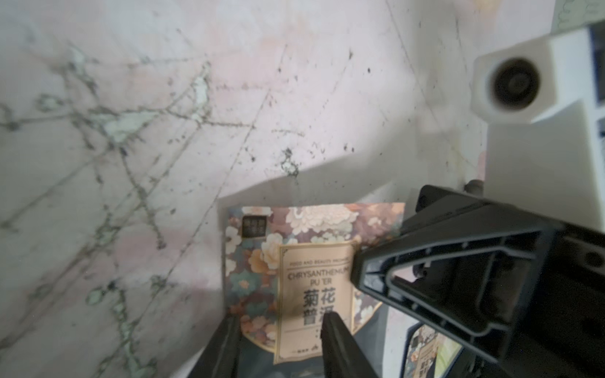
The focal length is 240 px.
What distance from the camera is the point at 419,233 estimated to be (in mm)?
115

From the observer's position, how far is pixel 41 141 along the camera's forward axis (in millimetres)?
55

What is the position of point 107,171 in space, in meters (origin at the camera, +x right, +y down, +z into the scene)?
(-0.055, -0.005, 0.065)

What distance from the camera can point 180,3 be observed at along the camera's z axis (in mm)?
71

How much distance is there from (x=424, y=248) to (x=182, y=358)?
0.350ft

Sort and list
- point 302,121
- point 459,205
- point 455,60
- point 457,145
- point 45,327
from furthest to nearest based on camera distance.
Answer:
point 457,145 → point 455,60 → point 459,205 → point 302,121 → point 45,327

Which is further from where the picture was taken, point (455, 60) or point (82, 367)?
point (455, 60)

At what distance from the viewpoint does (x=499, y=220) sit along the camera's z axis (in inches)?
4.59

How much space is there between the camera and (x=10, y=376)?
5.6 centimetres

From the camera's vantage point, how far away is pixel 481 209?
12.7 cm

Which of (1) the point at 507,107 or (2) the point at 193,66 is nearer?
(2) the point at 193,66

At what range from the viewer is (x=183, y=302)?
0.08m

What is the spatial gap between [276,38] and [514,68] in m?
0.11

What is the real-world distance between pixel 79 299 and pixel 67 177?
33mm

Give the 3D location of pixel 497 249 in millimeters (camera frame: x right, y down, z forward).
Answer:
(81, 24, 111)

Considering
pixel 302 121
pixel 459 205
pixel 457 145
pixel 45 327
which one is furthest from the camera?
pixel 457 145

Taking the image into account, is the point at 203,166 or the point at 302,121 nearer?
the point at 203,166

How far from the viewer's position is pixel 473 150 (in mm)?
271

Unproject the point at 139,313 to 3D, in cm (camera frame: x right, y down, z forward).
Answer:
(-5.3, 3.8, 7.5)

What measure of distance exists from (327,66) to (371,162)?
2.34 inches

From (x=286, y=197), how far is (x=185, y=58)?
0.06 metres

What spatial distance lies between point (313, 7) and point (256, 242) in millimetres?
95

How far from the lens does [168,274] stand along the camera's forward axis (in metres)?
0.08
